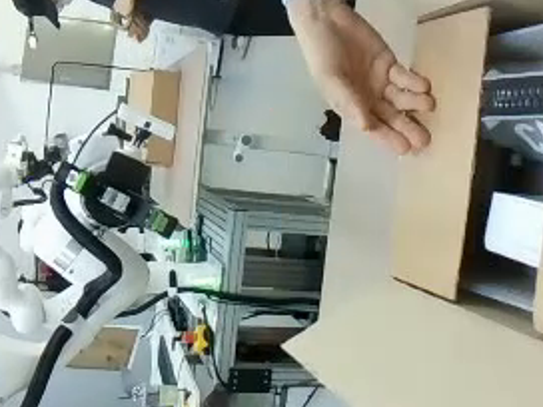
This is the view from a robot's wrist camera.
1. is point x=490, y=392 closer than 0.93 meters to the camera
(Y/N)
Y
2. closer to camera: point x=462, y=92 or point x=182, y=350?
point x=462, y=92
3. Okay, point x=290, y=278 versus point x=404, y=84: which one's closer to the camera?
point x=404, y=84
